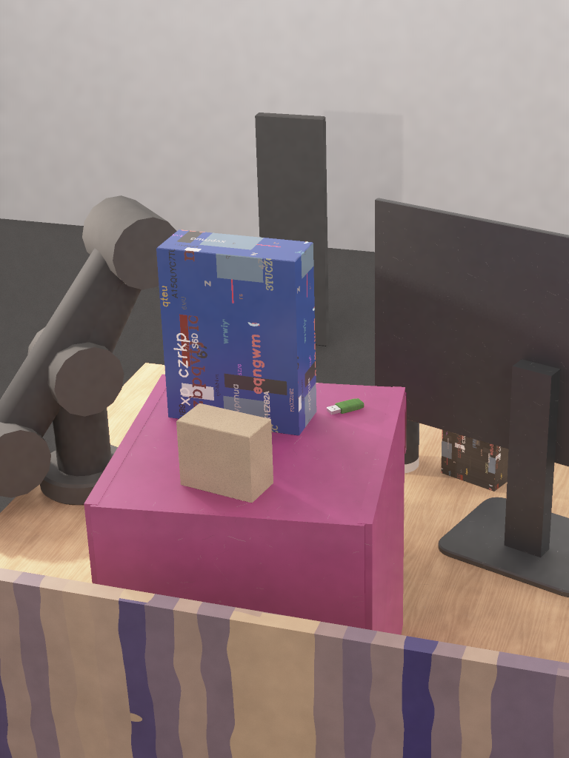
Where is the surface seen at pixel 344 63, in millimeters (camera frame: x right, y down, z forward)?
(216, -1130, 5066)

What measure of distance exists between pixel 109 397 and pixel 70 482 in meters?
0.144

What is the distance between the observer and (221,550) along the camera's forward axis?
1.413 meters

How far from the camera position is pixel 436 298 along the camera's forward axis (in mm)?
1878

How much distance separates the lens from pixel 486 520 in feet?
6.531

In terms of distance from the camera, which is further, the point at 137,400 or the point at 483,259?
the point at 137,400

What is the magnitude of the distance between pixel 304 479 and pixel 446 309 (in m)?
0.501

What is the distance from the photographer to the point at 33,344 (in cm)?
206.0

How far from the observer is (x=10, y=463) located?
6.583ft

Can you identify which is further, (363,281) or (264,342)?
(363,281)

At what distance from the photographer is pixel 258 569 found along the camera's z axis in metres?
1.415

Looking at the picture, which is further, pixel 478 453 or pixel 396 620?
pixel 478 453

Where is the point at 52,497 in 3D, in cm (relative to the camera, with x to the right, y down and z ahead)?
(-34.1, 17.5, 208.5)

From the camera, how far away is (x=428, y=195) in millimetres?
5175

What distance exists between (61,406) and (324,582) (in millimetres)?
748

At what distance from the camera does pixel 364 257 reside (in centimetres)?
528.4

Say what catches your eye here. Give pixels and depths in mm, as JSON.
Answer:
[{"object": "USB stick", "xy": [346, 406], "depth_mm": 1586}]

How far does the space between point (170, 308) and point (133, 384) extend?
929mm
